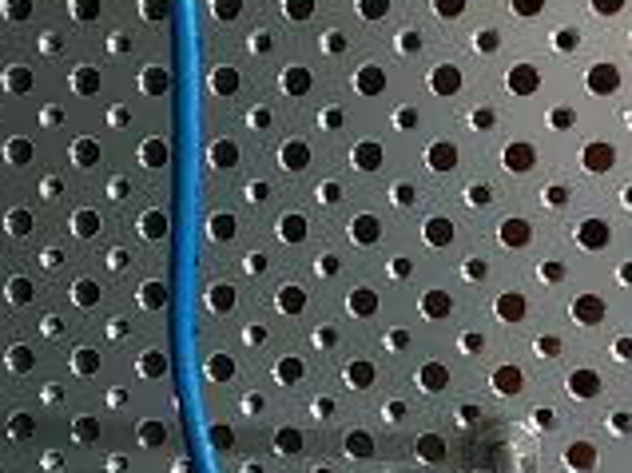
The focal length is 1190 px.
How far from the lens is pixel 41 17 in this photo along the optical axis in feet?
1.116

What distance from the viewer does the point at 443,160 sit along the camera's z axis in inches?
13.07

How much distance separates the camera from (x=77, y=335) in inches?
13.43

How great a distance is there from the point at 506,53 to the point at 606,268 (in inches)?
2.46

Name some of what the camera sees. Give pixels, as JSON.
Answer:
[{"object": "blue cable", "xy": [180, 145]}]

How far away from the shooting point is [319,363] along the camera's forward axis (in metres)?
0.333

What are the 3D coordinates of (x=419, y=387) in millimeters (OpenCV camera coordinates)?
(29, 42, 330)

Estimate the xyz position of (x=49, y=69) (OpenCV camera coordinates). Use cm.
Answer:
(-7.5, -4.7, 34.0)

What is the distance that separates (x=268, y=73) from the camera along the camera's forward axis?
333mm

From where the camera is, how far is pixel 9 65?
1.121 feet

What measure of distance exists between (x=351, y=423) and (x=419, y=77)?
0.096 meters

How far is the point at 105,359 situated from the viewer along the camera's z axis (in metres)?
0.340

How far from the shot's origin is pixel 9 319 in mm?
344

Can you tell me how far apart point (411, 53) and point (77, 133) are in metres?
0.095

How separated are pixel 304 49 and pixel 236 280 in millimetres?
65
